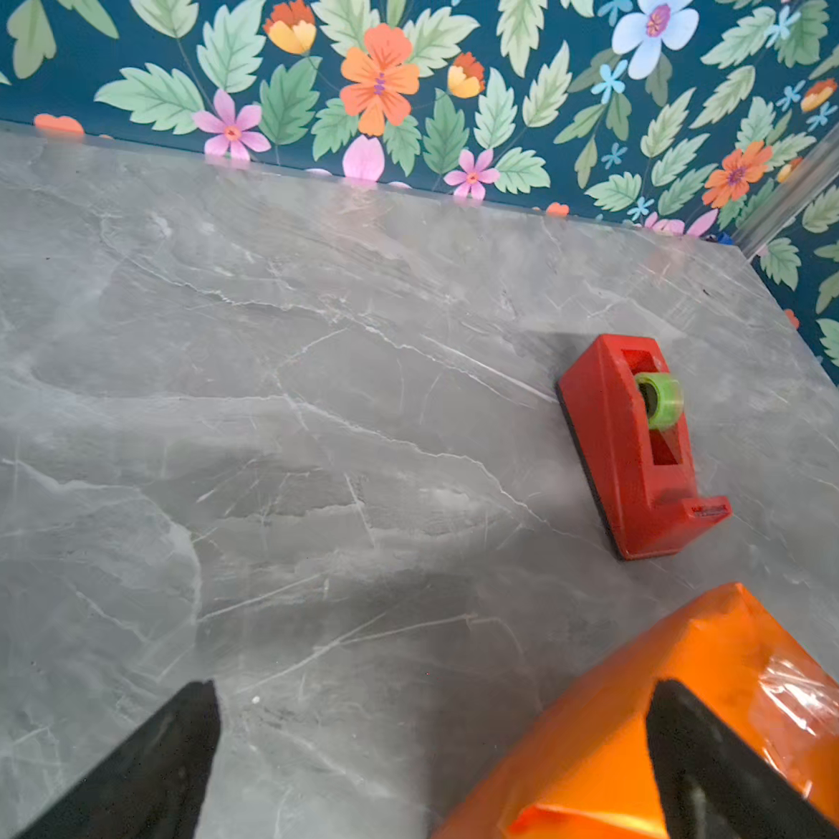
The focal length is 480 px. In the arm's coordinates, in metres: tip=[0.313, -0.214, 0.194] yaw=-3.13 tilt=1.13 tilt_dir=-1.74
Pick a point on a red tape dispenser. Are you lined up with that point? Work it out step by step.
Red tape dispenser: pixel (620, 389)
Where the gripper would land, going straight down: (316, 761)
Offset right in the picture: about 0.181 m
Offset up in the picture: about 0.216 m
Picture right, in the arm's axes = (cos(yaw), sin(yaw)) = (cos(-3.13), sin(-3.13)) = (-1.000, -0.012)
Picture up, in the arm's axes = (-sin(yaw), cos(yaw)) = (0.012, -1.000)
Move = offset right * picture right + offset up * picture up = 0.181 * (-1.000, -0.012) + 0.216 * (0.012, -1.000) = (-0.178, -0.218) m
Target = tip + move = (0.313, -0.214) + (-0.178, -0.218) = (0.135, -0.432) m
Length of the move = sqrt((-0.178)^2 + (-0.218)^2) = 0.281 m
Lined up (within 0.02 m)? 0.281 >= 0.02, so no
